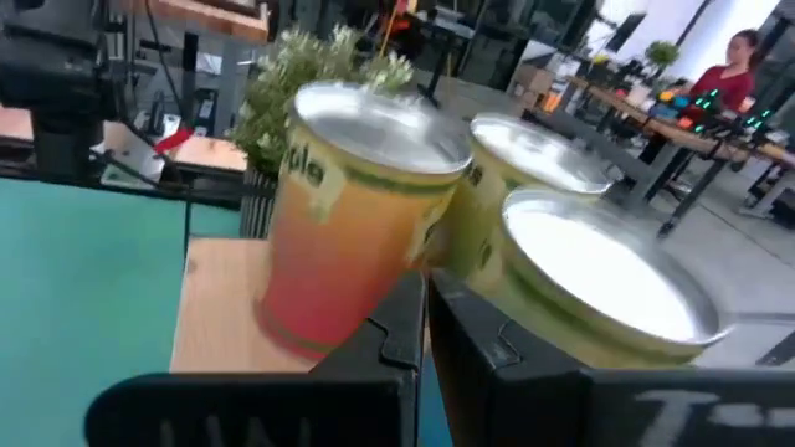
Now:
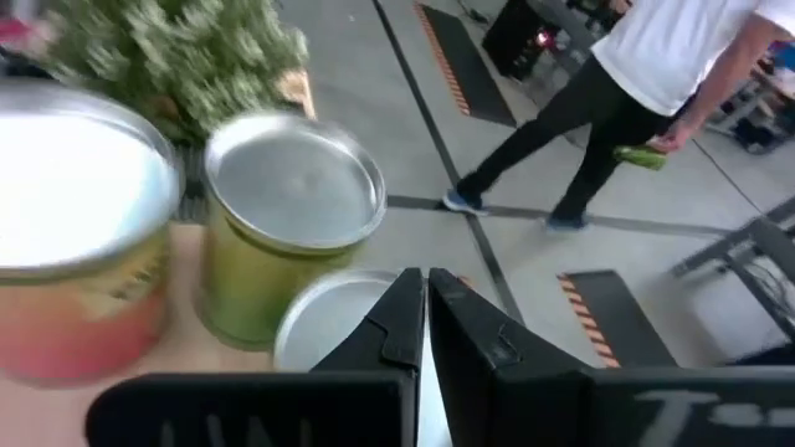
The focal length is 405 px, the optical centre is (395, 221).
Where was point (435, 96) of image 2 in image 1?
hidden
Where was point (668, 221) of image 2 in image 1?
[735, 309]
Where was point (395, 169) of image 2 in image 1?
hidden
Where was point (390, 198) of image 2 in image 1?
hidden
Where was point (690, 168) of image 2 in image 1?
[738, 253]
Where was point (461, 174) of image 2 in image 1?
hidden
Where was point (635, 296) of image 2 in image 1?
hidden
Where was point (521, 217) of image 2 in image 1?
hidden
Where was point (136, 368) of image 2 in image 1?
hidden
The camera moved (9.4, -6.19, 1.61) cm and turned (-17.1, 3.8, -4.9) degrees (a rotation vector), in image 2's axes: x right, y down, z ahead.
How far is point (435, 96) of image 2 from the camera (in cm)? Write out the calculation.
Match in image 1: hidden, so can't triangulate
Estimated depth ~ 247.2 cm
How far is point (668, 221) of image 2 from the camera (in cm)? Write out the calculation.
Match in image 1: (735, 309)
Lens distortion: small
Corrected for the turn = (735, 309) rotated by (17.1, -3.8, 4.9) degrees = (680, 211)
Shift in x = 680 - 668 = 12 px
Pixels from centre = 680 - 395 = 285 px
Depth = (focal length * move right - pixels from centre * move ahead) / shift = (405 * 9.4 - 285 * 1.61) / 12 = (3807 - 458.85) / 12 = 3348.15 / 12 = 279.0 cm
